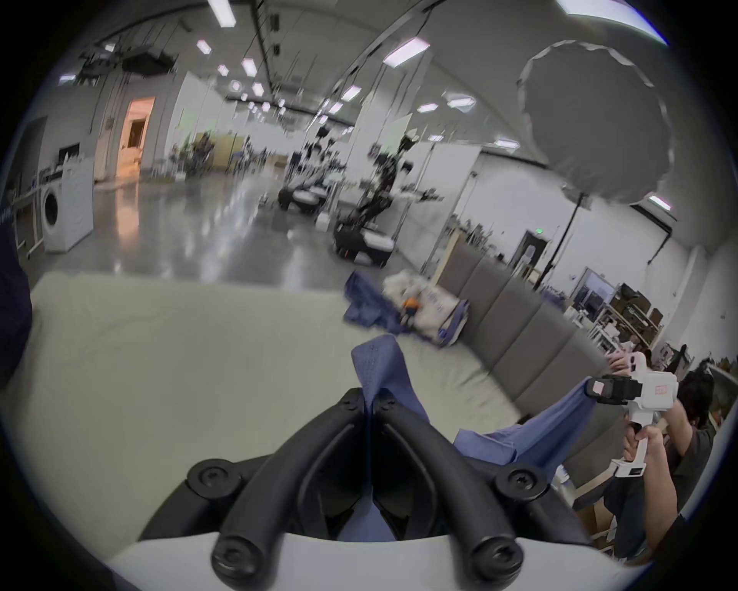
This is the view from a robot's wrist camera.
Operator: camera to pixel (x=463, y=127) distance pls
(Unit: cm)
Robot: About 598 centimeters.
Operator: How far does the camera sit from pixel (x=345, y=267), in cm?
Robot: 229 centimeters or so.
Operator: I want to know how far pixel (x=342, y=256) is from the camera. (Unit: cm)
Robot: 241 centimeters or so.
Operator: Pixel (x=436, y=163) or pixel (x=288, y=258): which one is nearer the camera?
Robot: Pixel (x=288, y=258) is closest.
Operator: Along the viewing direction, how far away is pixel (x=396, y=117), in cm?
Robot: The camera is 438 centimeters from pixel (x=396, y=117).
